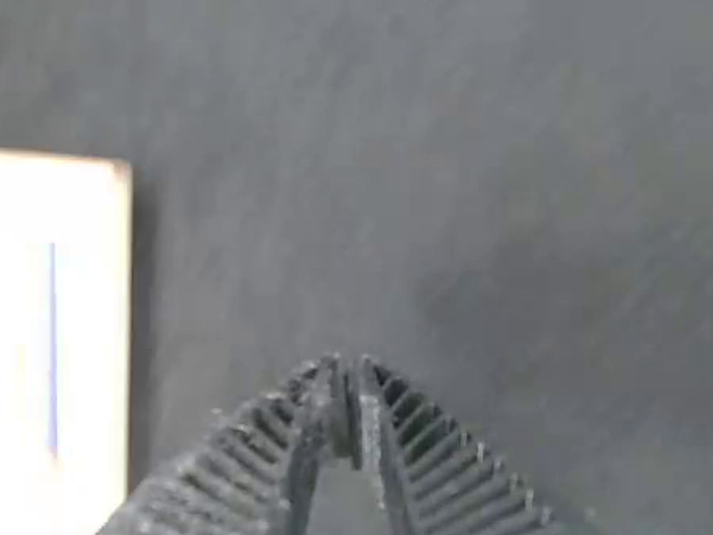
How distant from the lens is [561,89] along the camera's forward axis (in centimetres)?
13.6

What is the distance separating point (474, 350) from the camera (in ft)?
0.469

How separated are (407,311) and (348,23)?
0.184 feet

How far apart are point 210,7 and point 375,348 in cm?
7.2

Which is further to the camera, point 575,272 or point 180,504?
point 575,272

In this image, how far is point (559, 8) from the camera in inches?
5.27

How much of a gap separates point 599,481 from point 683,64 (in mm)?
84

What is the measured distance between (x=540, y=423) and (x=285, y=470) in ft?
0.219

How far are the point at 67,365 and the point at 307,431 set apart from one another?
0.189ft

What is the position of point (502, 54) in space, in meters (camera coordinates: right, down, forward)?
(0.027, -0.040, 0.135)

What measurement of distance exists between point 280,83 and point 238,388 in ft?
0.198

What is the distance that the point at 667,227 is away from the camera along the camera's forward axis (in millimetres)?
138

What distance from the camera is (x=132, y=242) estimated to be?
144mm

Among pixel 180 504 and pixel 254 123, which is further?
pixel 254 123

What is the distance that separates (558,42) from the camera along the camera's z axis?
0.134m

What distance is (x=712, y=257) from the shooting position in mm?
138

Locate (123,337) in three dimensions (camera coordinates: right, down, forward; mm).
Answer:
(-45, 14, 144)

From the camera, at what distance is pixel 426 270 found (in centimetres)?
14.1

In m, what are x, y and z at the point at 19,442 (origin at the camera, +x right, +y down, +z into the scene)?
(-0.065, 0.034, 0.145)

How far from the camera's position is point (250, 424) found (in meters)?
0.107
